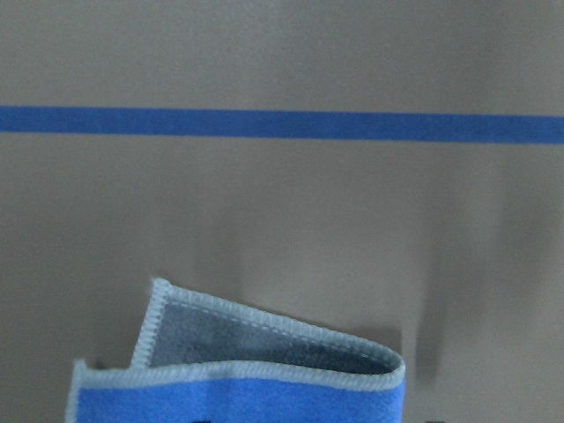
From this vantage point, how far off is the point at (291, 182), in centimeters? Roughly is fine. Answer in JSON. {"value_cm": 16}
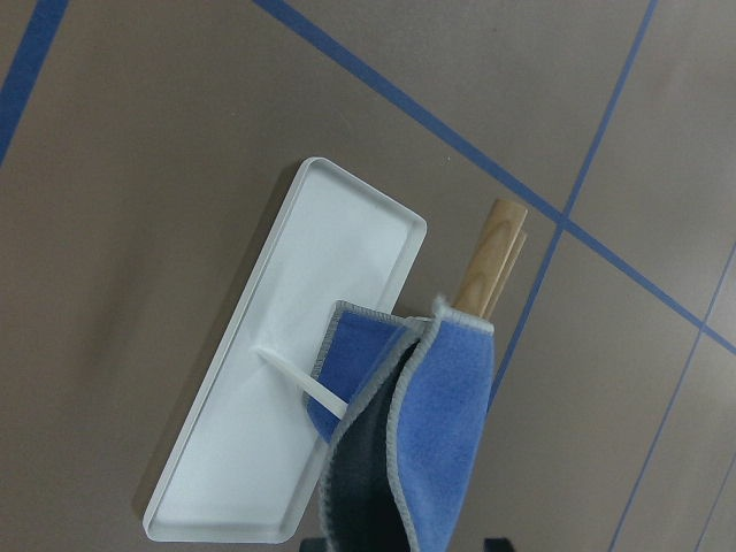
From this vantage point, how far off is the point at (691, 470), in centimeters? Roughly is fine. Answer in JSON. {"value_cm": 85}
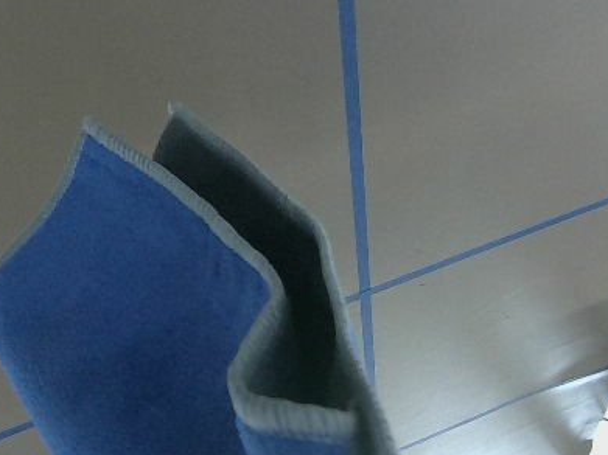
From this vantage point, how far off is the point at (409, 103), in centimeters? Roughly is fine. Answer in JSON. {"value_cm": 50}
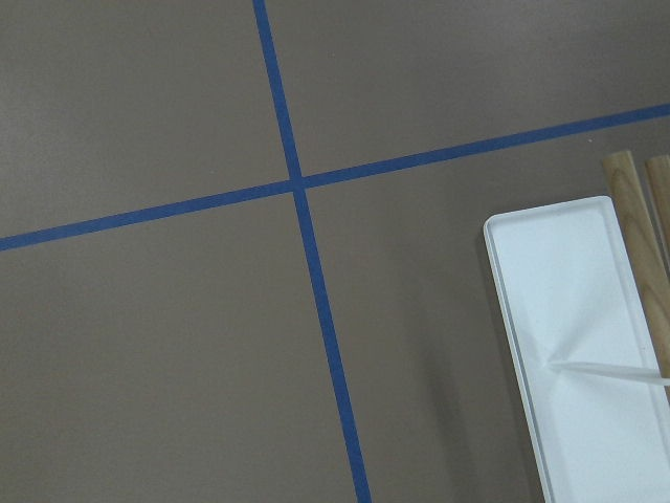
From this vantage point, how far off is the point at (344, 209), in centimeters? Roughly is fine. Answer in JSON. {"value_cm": 39}
